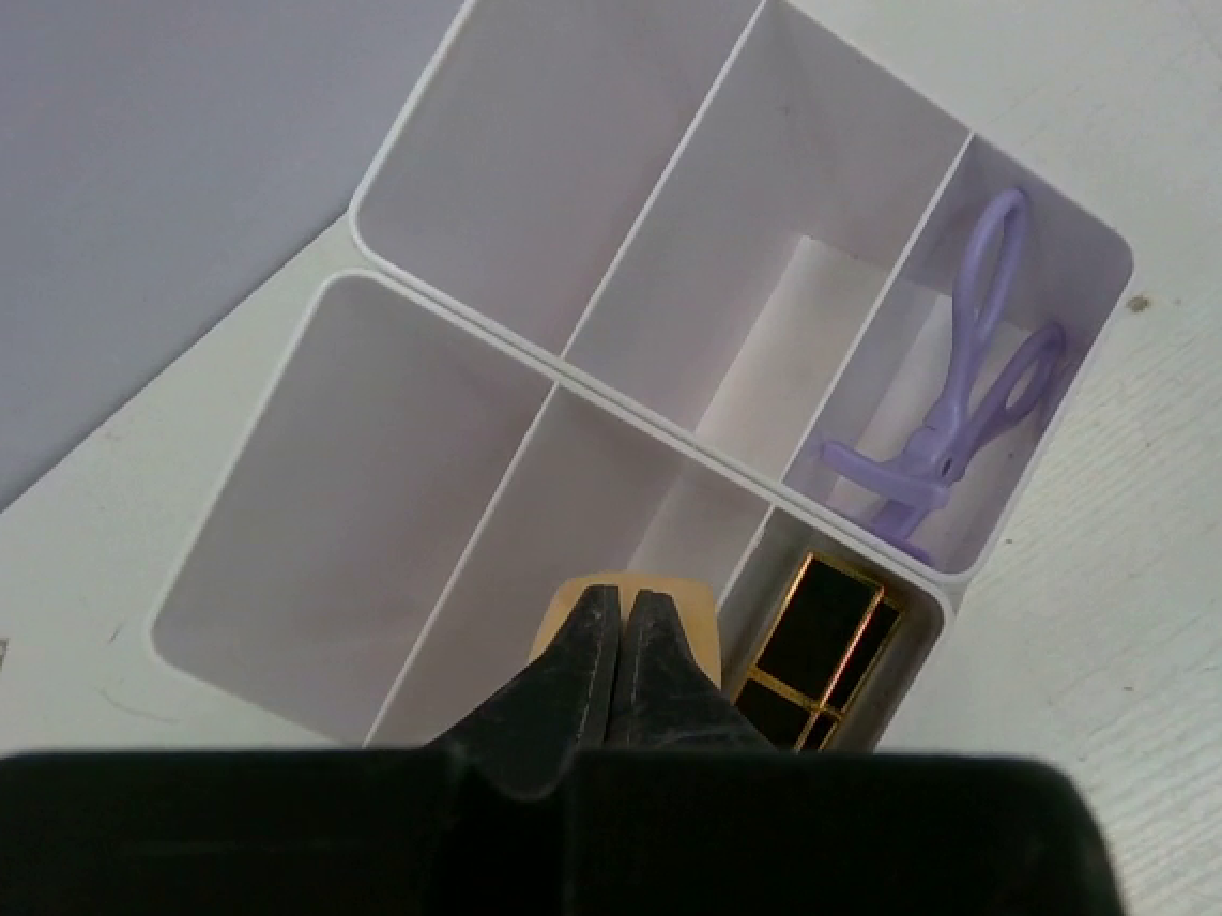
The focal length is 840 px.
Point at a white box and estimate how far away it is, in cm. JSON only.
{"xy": [666, 221], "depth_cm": 18.9}
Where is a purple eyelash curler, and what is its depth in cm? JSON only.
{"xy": [919, 478], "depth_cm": 20.3}
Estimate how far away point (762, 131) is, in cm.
20.8
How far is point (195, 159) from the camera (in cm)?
28.3
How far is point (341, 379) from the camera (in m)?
0.187
